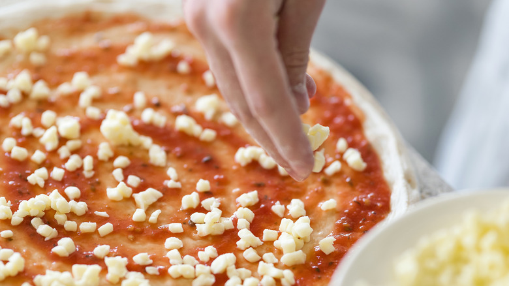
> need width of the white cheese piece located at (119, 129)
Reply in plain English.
Approximately 15 mm.
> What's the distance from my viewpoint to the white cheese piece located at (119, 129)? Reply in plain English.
I'd say 409 mm.
